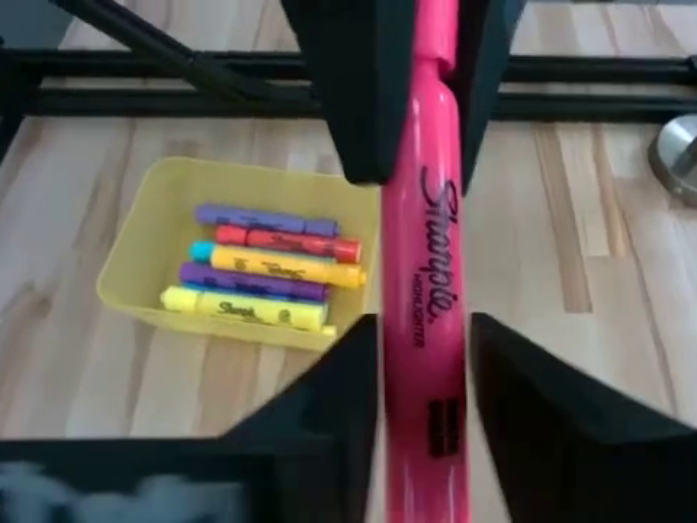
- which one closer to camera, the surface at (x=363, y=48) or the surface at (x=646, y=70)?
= surface at (x=363, y=48)
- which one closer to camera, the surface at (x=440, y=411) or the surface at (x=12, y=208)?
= surface at (x=440, y=411)
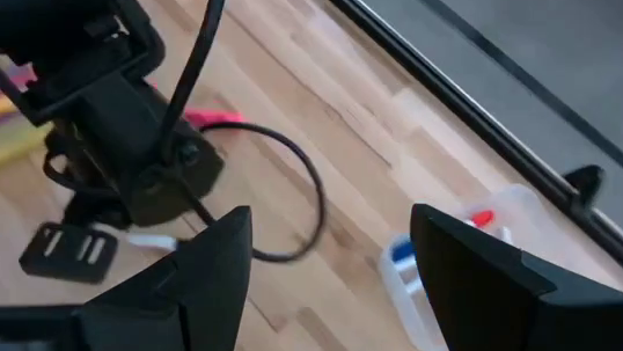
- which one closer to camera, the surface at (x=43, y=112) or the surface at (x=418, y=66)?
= surface at (x=43, y=112)
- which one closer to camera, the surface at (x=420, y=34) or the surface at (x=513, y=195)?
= surface at (x=513, y=195)
